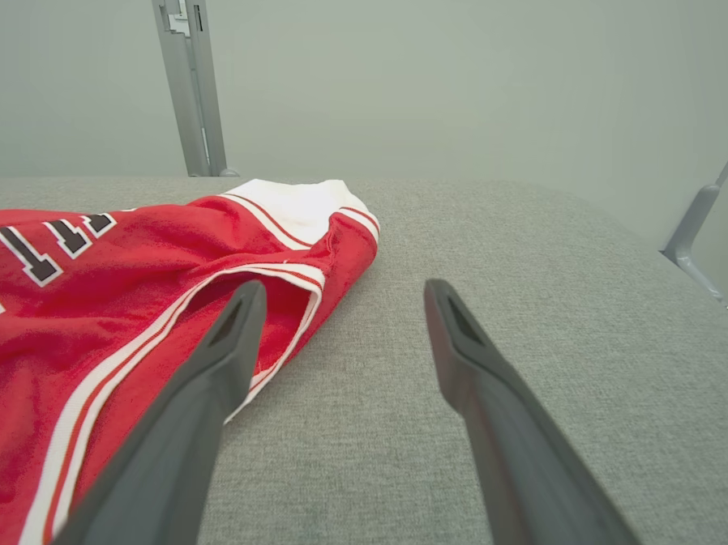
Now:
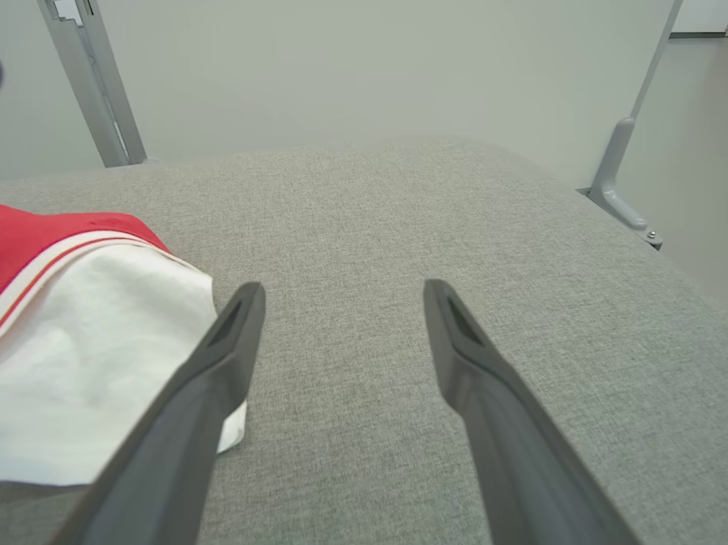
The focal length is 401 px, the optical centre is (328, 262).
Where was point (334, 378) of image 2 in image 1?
[436, 427]
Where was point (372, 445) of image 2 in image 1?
[478, 504]
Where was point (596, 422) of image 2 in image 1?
[706, 516]
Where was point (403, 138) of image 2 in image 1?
[490, 183]
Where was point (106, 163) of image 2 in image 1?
[189, 170]
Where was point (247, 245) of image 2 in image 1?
hidden
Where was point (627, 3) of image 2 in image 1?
[727, 70]
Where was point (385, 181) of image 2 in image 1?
[476, 227]
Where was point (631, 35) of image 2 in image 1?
out of view
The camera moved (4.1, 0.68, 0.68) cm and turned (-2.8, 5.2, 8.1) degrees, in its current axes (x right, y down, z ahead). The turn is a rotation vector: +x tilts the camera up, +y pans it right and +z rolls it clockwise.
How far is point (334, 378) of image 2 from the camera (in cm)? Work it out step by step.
Same point in image 1: (436, 427)
Lens distortion: small
Corrected for the turn = (436, 427) rotated by (2.8, -5.2, -8.1) degrees = (416, 388)
Shift in x = 416 − 334 = 82 px
Pixels from centre = 416 − 328 = 88 px
Depth = (focal length × move right − pixels from centre × move ahead) / shift = (401 × 4.1 − 88 × 0.68) / 82 = (1644.1 − 59.84) / 82 = 1584.26 / 82 = 19.3 cm
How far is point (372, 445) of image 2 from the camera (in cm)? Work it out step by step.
Same point in image 1: (478, 504)
Lens distortion: small
Corrected for the turn = (478, 504) rotated by (2.8, -5.2, -8.1) degrees = (464, 451)
Shift in x = 464 − 372 = 92 px
Pixels from centre = 464 − 328 = 136 px
Depth = (focal length × move right − pixels from centre × move ahead) / shift = (401 × 4.1 − 136 × 0.68) / 92 = (1644.1 − 92.48) / 92 = 1551.62 / 92 = 16.9 cm
